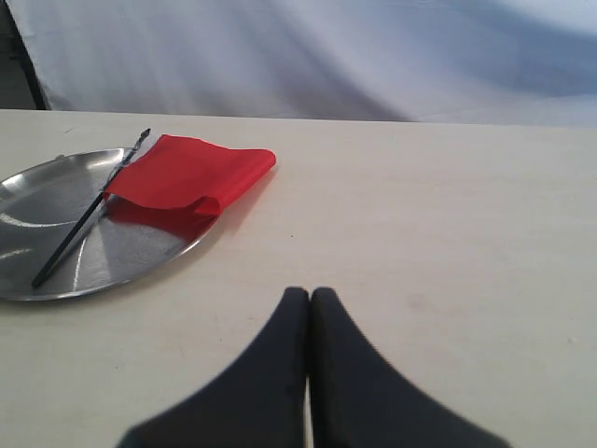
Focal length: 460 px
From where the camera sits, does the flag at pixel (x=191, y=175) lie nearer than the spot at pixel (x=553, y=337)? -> No.
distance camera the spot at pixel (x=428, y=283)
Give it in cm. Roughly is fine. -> Looks like 38 cm.
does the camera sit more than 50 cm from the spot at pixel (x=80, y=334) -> No.
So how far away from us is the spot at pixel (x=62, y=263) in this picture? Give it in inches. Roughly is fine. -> Around 16 in.
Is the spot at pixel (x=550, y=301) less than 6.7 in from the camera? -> No.
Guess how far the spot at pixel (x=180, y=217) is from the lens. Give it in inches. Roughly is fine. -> 18 in, roughly.
